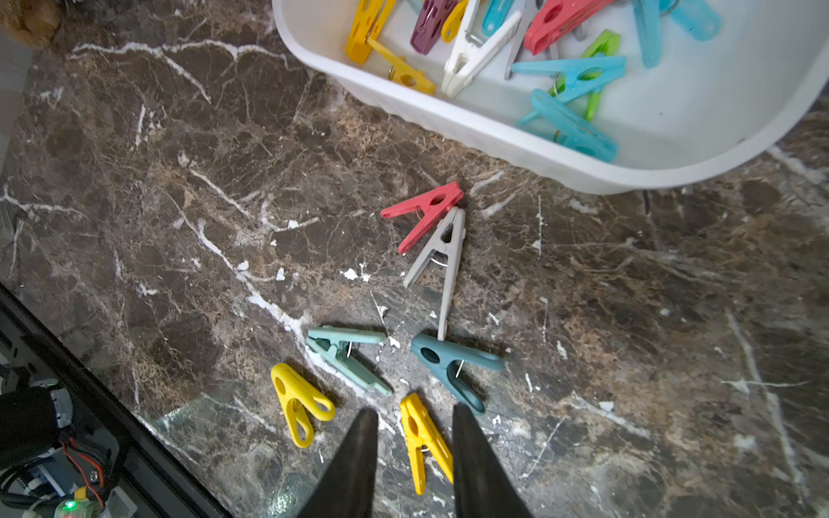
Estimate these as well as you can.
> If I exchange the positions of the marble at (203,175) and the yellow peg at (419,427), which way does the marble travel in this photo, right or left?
right
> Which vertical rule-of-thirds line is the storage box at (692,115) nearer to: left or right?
right
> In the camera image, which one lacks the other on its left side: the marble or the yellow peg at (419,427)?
the marble
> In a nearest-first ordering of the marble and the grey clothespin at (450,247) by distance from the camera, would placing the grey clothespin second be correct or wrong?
wrong
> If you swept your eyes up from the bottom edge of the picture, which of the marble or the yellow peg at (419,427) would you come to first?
the yellow peg
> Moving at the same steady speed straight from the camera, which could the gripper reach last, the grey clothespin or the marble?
the marble
